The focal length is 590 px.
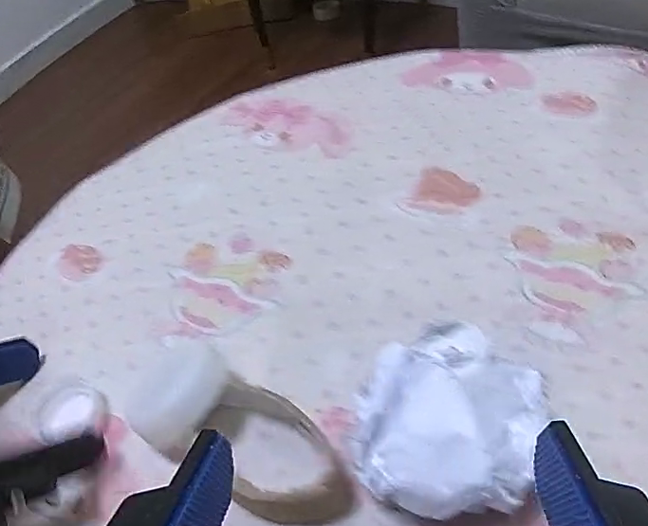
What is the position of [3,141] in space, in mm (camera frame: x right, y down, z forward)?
(-997, -376, 1580)

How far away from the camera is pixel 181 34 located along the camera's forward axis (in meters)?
1.811

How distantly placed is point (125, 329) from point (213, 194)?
8.2 centimetres

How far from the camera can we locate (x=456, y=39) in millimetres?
1428

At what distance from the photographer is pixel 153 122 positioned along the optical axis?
141.9 cm

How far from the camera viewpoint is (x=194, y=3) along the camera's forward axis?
1790 millimetres

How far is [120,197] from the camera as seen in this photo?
0.293 m

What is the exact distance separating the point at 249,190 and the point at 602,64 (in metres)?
0.203

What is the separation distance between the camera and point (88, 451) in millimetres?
174

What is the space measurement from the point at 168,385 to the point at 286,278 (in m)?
0.072

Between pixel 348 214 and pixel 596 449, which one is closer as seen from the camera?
pixel 596 449

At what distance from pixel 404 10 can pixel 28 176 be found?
1.152 meters

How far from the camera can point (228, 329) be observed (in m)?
0.220

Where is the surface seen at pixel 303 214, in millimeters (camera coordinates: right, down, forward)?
(-9, -21, 255)

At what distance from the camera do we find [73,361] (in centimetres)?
22.3

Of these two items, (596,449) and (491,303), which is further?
(491,303)

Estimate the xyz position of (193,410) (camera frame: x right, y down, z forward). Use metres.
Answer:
(-0.040, 0.045, 0.171)

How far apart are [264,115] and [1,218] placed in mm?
522

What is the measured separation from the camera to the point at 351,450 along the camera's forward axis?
0.176 m

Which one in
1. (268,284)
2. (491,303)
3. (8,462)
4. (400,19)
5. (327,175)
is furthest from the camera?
(400,19)

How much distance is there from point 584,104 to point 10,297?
0.302 m

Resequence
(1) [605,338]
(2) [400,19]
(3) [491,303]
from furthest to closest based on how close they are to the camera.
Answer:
(2) [400,19]
(3) [491,303]
(1) [605,338]

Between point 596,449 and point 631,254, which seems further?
point 631,254
